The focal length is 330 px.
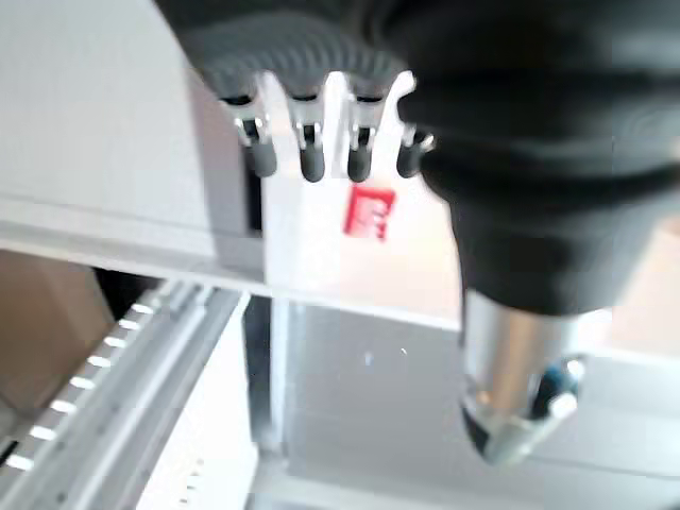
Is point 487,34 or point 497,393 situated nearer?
point 487,34

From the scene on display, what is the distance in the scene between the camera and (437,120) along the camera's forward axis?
5.5 cm

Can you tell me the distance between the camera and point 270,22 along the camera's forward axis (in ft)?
0.20

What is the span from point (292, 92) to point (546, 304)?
9.2cm

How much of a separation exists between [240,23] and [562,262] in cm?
7.2

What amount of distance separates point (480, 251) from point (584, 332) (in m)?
0.03

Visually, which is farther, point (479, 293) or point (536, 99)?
point (479, 293)

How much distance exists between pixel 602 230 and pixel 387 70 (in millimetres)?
52

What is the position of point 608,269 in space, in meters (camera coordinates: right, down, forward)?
(0.043, -0.001, 0.055)

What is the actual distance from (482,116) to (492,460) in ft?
0.27

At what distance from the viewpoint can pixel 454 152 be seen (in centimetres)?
5.8

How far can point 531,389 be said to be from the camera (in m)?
0.07

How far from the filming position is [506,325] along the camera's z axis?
0.07 metres

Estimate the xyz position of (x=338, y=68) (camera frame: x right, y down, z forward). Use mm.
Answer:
(-2, -46, 74)

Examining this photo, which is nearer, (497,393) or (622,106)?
(622,106)

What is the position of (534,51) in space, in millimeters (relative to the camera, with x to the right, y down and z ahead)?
(24, -28, 42)

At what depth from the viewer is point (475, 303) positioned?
0.229 feet

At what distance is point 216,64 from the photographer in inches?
3.11

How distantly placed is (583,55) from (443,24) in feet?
0.06

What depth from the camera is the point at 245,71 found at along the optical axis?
8.5cm

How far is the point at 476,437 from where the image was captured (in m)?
0.09
